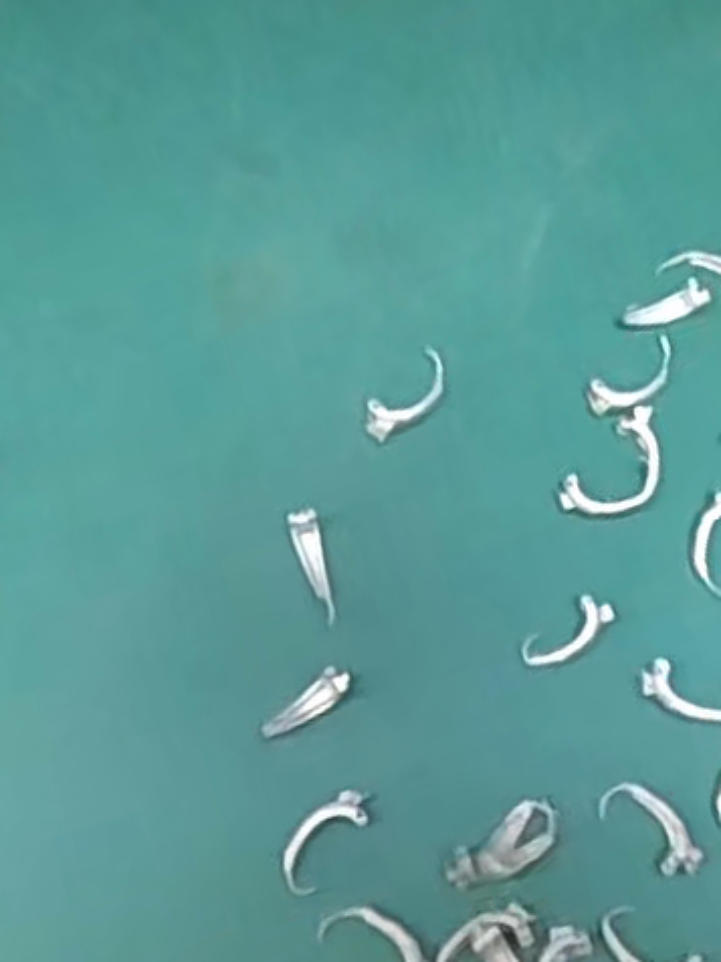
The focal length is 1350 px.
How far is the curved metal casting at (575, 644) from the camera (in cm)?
28.2
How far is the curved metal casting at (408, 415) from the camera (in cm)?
30.5
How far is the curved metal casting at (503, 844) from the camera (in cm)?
26.5
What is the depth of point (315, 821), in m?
0.264
